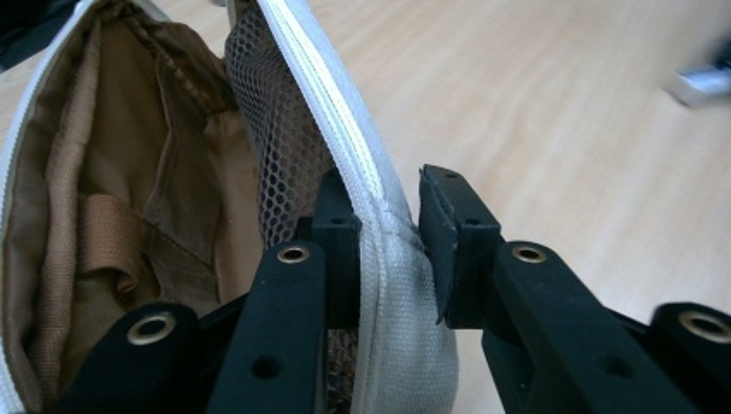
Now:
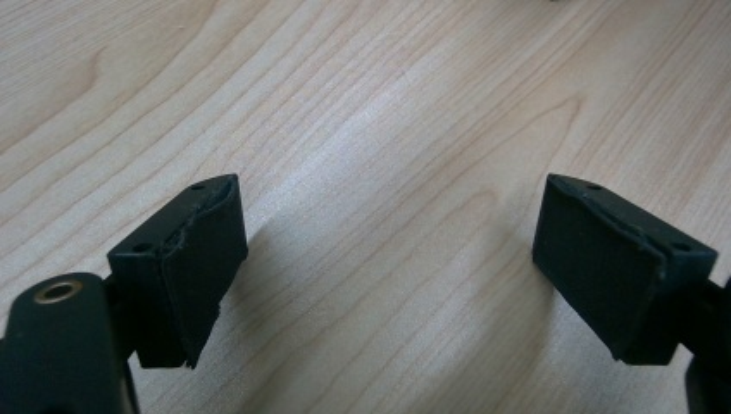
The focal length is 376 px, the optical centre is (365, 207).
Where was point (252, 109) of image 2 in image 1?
out of view
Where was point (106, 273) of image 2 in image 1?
on the gripper
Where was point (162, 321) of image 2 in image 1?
on the gripper
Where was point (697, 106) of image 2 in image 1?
out of view
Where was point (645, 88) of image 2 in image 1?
out of view
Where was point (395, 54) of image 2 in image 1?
out of view
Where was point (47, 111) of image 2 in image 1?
out of view
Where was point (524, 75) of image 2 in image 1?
out of view
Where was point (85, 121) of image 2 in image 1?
out of view
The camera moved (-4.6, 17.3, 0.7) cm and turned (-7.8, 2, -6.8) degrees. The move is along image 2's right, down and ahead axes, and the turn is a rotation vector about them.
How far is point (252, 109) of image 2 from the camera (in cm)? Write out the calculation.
Match in image 1: out of view, so can't triangulate
Depth ≈ 12.3 cm
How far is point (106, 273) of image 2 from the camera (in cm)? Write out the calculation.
Match in image 1: it moves with the camera, so can't triangulate
Depth ≈ 10.1 cm
